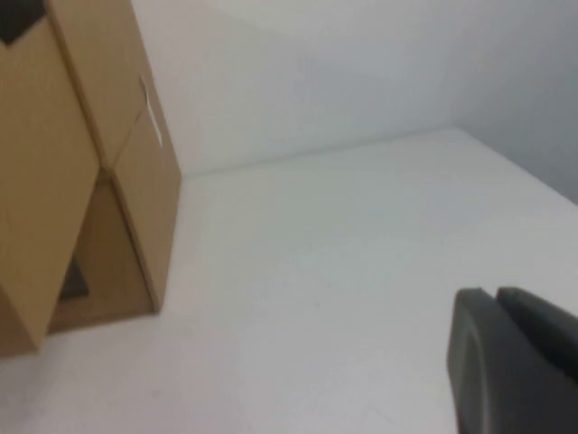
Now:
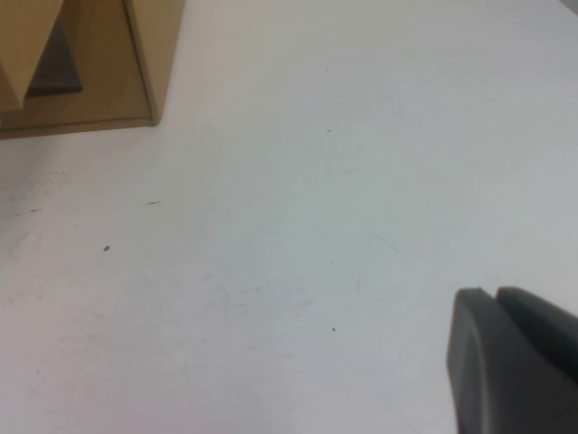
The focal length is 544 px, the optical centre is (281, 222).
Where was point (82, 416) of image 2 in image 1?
out of view
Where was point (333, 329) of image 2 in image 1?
out of view
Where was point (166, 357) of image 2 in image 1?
out of view
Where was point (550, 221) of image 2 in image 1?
hidden
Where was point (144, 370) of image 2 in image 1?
out of view
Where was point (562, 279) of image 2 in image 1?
out of view
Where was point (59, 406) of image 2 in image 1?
out of view
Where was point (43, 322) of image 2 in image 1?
out of view
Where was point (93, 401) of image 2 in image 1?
out of view
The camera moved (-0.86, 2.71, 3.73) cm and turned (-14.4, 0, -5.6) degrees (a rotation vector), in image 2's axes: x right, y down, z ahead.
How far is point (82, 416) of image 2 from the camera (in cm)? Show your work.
Same point in image 1: out of view, so can't triangulate
Depth by eye ≈ 24.9 cm
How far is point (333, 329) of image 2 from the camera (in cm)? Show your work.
Same point in image 1: out of view, so can't triangulate
Depth by eye ≈ 27.3 cm
